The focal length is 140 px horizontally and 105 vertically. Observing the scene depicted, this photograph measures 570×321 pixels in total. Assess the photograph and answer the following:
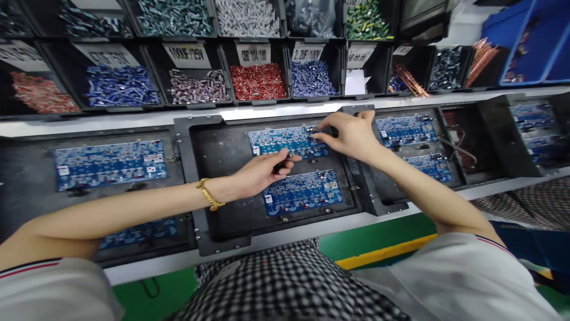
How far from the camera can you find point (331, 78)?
0.316 metres

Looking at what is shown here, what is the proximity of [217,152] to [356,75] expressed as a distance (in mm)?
578

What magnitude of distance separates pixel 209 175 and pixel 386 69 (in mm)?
483

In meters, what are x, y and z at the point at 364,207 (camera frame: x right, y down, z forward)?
(0.167, 0.124, 0.285)

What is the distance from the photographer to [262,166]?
197 millimetres

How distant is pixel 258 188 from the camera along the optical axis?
0.676ft

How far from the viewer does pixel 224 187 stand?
0.180 m

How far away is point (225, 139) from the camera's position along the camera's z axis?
0.272 metres

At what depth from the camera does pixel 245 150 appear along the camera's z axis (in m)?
0.276

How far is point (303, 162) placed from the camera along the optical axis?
0.963ft

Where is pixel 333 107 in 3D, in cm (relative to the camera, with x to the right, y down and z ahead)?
(11.8, -16.5, 32.2)

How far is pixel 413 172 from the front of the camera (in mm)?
240

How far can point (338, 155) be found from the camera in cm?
30.6

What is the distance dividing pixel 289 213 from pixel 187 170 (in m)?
0.210

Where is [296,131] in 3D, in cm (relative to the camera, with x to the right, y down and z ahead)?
(3.0, -8.5, 29.8)

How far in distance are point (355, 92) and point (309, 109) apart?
332mm

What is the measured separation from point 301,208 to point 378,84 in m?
0.436

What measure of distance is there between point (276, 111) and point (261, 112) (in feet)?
0.105
